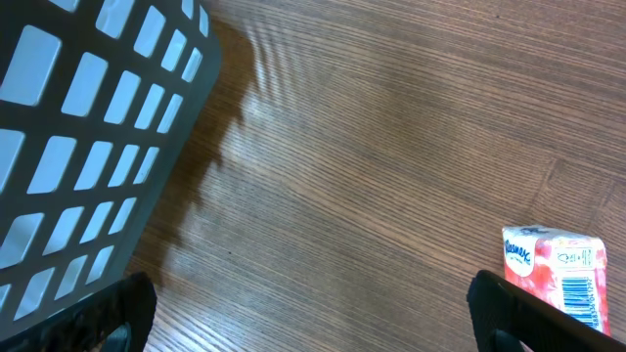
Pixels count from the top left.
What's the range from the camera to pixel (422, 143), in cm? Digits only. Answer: 22.6
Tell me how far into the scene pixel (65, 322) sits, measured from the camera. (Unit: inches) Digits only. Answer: 2.5
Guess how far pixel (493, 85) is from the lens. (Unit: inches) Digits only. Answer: 8.6
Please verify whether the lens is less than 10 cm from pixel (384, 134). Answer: no
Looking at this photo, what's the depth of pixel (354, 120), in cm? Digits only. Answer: 23.4
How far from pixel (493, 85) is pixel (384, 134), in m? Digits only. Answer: 0.081
